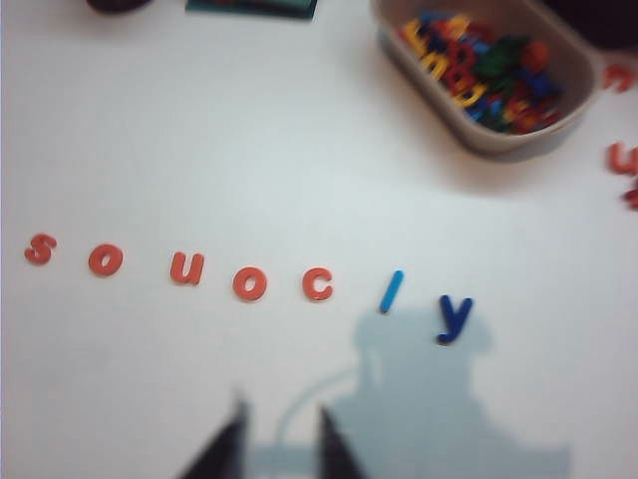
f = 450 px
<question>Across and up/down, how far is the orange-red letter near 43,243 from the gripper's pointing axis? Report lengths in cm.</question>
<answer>21.9 centimetres left / 11.1 centimetres down.</answer>
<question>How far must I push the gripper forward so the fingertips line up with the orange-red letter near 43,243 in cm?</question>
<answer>~23.9 centimetres.</answer>
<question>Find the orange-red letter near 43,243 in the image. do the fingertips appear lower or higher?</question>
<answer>Lower.</answer>
